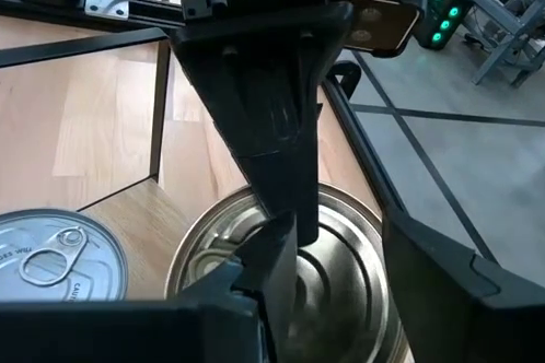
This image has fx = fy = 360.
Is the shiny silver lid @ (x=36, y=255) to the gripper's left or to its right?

left

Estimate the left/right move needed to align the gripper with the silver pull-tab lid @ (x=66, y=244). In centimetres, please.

13.5 cm left

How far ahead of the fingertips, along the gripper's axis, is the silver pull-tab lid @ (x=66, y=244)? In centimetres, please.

6.4 cm

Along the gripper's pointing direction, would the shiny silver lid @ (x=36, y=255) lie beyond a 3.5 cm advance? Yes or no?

yes

